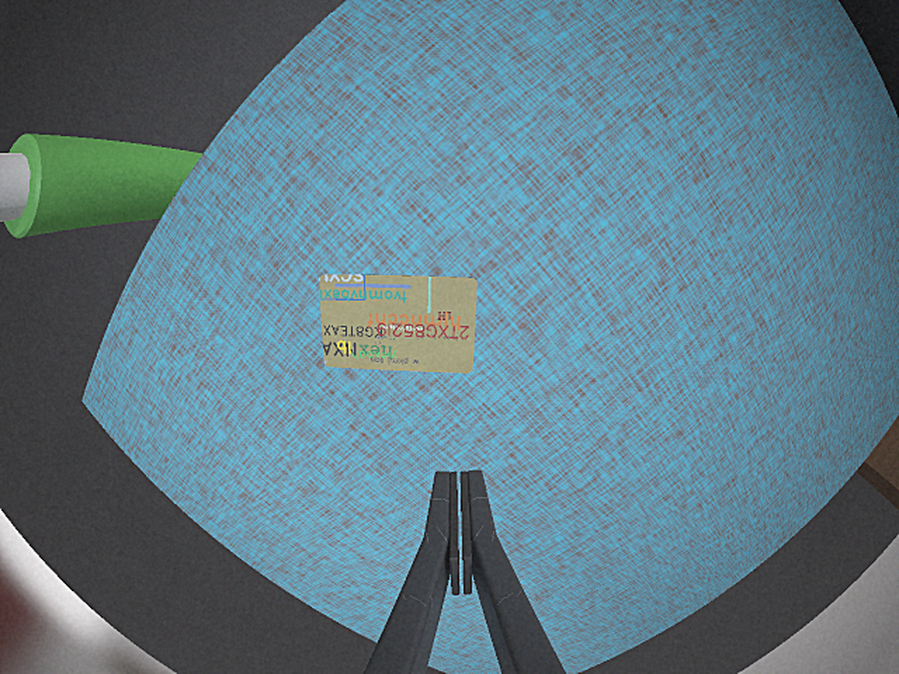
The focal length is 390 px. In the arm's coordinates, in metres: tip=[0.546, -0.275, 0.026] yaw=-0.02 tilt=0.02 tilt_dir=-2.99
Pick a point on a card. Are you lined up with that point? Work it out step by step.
Card: pixel (398, 322)
Where the gripper would land: (458, 371)
Gap right in the picture ≈ -0.033 m
Gap up in the picture ≈ 0.030 m
Picture right, in the arm's axes = (cos(yaw), sin(yaw)) = (cos(-0.02), sin(-0.02)) = (1.000, -0.020)
Picture up, in the arm's axes = (-sin(yaw), cos(yaw)) = (0.020, 1.000)
Move = gap right × picture right + gap up × picture up = -0.033 × (1.000, -0.020) + 0.030 × (0.020, 1.000) = (-0.032, 0.031) m
Goal = tip + move = (0.546, -0.275) + (-0.032, 0.031) = (0.514, -0.244) m
Length of the move = √((-0.032)² + 0.031²) = 0.045 m
Lined up (within 0.02 m)? 0.045 ≥ 0.02, so no
